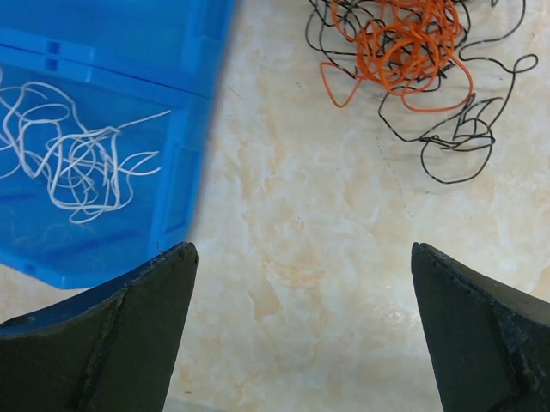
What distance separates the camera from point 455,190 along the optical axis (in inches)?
10.66

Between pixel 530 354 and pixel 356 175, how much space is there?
235 millimetres

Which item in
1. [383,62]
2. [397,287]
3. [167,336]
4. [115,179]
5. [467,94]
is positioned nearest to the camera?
[167,336]

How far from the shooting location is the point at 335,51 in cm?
29.0

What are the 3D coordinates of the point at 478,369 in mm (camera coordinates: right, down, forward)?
(51, 41, 88)

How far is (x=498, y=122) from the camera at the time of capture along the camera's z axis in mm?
255

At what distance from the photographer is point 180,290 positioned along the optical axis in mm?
134

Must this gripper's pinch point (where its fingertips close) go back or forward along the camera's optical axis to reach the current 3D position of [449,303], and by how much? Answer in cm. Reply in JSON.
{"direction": "back", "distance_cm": 4.2}

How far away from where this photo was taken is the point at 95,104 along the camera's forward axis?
37.1 cm

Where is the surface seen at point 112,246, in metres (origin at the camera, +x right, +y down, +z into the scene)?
(-0.137, 0.034, 0.324)

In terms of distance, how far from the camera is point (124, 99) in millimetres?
359

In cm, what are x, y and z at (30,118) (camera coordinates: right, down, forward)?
(-24.1, -8.6, 38.2)

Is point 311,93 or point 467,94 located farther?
point 311,93

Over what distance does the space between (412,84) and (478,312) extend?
0.734ft

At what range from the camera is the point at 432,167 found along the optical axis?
10.81 inches

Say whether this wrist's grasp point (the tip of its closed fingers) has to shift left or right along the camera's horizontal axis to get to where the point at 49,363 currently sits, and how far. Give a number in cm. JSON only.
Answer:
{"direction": "left", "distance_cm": 5.1}

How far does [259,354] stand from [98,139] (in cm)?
25.1

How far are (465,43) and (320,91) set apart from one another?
0.112 metres

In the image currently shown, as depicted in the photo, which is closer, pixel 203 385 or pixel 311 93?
pixel 311 93

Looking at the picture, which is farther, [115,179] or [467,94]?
[115,179]

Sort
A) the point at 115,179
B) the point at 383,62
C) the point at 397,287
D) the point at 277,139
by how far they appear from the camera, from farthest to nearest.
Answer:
the point at 115,179
the point at 277,139
the point at 397,287
the point at 383,62

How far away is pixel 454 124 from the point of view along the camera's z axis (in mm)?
266

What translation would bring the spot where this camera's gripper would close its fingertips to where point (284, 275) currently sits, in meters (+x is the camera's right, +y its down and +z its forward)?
(-0.003, 0.041, 0.179)

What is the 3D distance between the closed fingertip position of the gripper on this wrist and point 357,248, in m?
0.164

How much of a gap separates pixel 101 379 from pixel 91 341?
0.011m

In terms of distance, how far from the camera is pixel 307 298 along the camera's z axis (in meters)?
0.323

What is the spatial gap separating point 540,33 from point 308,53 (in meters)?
0.166
